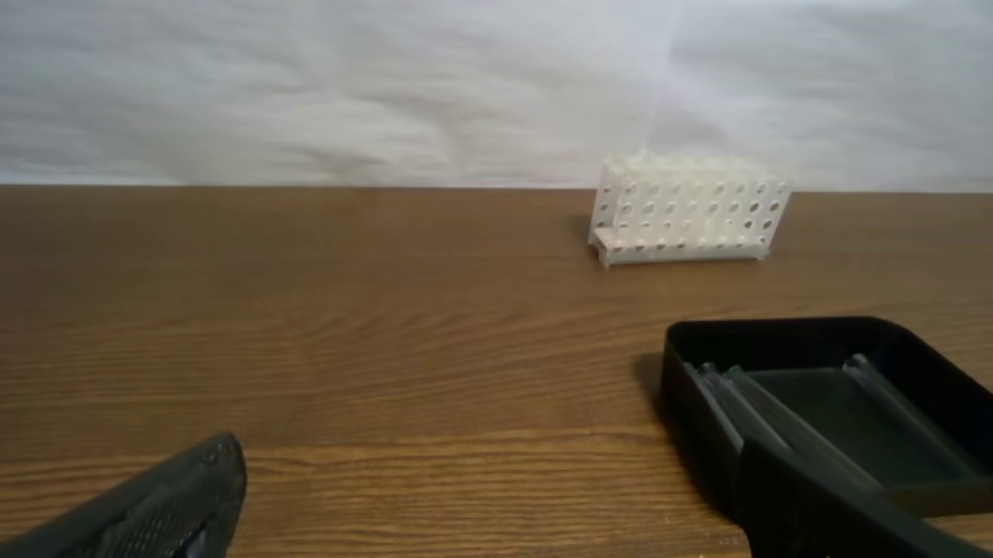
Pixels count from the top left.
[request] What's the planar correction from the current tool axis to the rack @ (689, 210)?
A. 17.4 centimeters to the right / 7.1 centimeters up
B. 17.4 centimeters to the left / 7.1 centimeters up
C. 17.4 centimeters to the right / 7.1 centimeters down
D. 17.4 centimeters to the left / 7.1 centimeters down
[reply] C.
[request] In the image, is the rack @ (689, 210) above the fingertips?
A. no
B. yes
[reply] B.
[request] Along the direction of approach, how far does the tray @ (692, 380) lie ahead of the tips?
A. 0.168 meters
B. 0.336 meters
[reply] A.
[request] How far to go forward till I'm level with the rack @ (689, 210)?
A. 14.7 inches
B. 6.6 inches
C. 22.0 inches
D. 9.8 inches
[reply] A.
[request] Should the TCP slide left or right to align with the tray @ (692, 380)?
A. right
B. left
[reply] A.
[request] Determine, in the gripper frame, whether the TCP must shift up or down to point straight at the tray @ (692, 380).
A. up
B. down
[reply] B.
